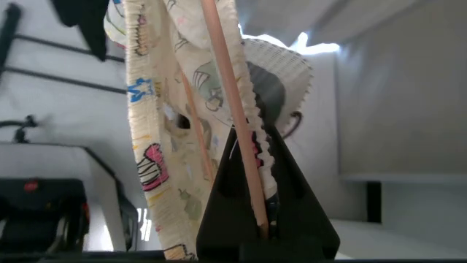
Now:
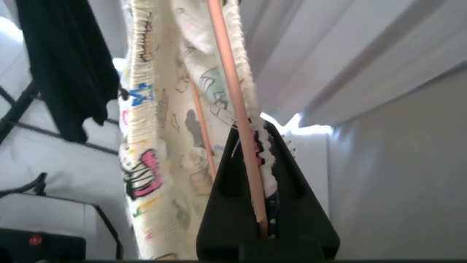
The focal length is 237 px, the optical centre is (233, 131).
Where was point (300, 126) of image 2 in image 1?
[307, 44]
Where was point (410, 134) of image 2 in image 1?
[427, 42]
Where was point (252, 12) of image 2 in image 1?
out of view
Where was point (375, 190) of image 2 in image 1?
[384, 105]
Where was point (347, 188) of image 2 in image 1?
[355, 106]
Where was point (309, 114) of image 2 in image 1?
[316, 31]
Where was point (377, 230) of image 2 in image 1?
[384, 142]
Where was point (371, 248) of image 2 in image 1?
[378, 158]
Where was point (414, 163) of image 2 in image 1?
[429, 73]
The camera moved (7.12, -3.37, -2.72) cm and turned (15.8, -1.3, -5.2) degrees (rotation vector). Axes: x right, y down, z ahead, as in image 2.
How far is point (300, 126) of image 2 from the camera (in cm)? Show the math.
In image 1: (307, 44)
Lens distortion: small
Without the rotation = (307, 44) rotated by (-15.8, 1.3, 5.2) degrees = (313, 119)
Shift in x = 313 - 300 = 13 px
Pixels from centre = 313 - 233 = 80 px
Depth = (focal length · move right - pixels from centre · move ahead) / shift = (237 · 7.12 - 80 · (-2.72)) / 13 = (1687.44 - (-217.6)) / 13 = 1905.04 / 13 = 146.5 cm
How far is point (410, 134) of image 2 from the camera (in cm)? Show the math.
In image 1: (427, 42)
Lens distortion: small
Without the rotation = (427, 42) rotated by (-15.8, 1.3, 5.2) degrees = (430, 127)
Shift in x = 430 - 410 = 20 px
Pixels from centre = 430 - 233 = 197 px
Depth = (focal length · move right - pixels from centre · move ahead) / shift = (237 · 7.12 - 197 · (-2.72)) / 20 = (1687.44 - (-535.84)) / 20 = 2223.28 / 20 = 111.2 cm
